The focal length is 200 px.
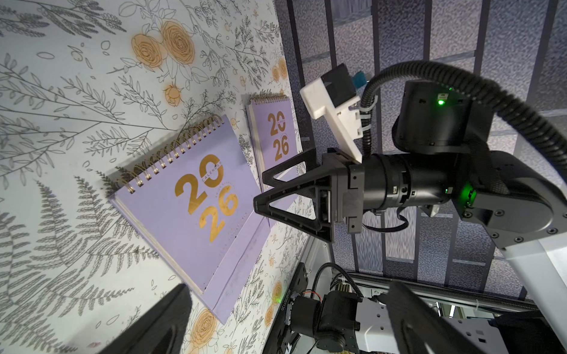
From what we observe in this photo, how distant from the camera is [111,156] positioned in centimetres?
16.7

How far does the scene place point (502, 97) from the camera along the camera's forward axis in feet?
0.269

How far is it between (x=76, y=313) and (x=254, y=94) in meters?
0.317

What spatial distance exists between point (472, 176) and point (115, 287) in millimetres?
314

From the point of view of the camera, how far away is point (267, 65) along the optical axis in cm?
38.7

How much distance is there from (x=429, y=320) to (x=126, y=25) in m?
0.274

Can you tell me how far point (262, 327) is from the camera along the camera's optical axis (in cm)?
35.6

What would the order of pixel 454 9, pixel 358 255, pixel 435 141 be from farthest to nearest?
pixel 358 255 > pixel 454 9 > pixel 435 141

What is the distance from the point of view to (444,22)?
377mm

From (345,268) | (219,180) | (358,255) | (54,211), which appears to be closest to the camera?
(54,211)

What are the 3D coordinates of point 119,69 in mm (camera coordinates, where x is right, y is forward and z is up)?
(-138, 173, 85)

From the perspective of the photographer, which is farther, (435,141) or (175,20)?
(175,20)

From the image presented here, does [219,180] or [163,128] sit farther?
[219,180]

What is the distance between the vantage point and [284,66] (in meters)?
0.454

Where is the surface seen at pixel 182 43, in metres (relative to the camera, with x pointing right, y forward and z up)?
(-0.111, 0.225, 0.138)

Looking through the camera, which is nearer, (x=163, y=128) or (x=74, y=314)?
(x=74, y=314)

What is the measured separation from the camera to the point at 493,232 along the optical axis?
6.75 inches

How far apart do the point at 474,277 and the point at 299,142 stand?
63.9 centimetres

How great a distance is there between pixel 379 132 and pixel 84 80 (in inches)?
20.73

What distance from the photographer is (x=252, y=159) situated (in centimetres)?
34.2

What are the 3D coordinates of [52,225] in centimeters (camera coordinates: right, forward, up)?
(-15.4, 13.8, -3.0)

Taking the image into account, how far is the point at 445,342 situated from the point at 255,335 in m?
0.356

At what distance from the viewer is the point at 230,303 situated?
28.4 centimetres
